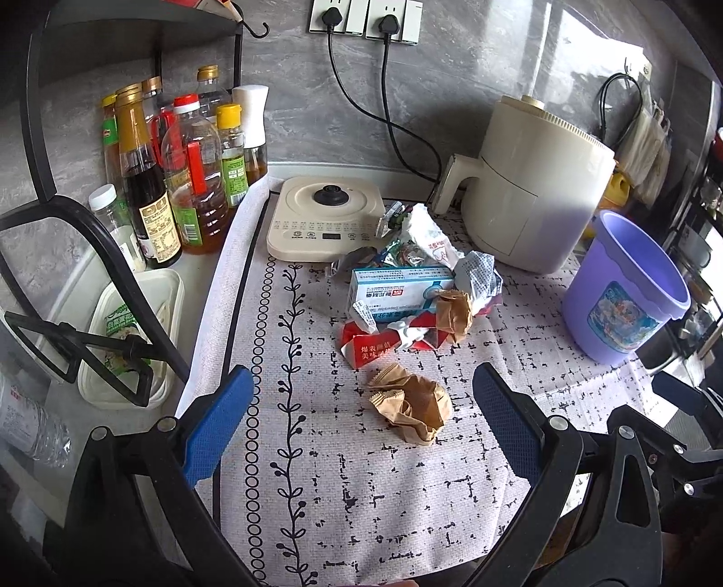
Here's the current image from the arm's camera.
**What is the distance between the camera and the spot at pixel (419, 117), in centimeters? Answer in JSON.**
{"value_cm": 42.8}

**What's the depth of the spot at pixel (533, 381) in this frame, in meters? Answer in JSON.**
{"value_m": 0.268}

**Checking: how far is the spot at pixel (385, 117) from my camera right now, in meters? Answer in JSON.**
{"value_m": 0.424}

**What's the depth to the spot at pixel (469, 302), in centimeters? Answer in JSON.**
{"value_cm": 24.7}

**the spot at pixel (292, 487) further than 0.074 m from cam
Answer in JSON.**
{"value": true}

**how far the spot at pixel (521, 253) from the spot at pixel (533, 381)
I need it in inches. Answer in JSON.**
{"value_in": 8.1}

